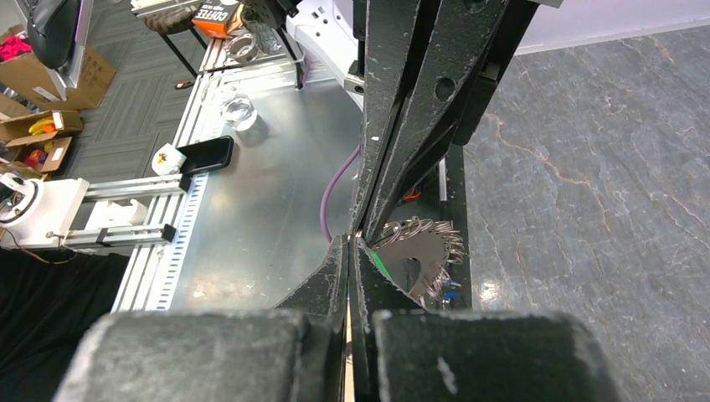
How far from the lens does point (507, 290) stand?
18.95 inches

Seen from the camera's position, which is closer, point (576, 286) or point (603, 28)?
point (576, 286)

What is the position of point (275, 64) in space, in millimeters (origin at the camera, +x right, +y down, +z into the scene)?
(-180, -318, 836)

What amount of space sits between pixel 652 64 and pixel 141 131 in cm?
240.8

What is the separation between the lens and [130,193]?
0.748 metres

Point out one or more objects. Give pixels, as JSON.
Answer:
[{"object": "green key", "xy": [381, 266]}, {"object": "keyring", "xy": [424, 252]}]

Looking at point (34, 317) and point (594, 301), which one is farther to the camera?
point (34, 317)

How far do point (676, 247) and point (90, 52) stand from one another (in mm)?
3174

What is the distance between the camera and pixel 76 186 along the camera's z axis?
2.494 feet

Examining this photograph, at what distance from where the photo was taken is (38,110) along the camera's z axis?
2.460m

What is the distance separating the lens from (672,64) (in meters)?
0.563

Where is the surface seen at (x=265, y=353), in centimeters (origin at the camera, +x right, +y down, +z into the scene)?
(-0.8, 1.3, 3.1)

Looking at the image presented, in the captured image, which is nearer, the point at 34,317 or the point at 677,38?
the point at 677,38

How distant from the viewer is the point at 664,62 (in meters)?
0.568

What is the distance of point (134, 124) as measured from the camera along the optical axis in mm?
2243

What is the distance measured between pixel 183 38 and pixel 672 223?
276.3 cm

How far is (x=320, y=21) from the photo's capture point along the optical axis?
17.51 inches
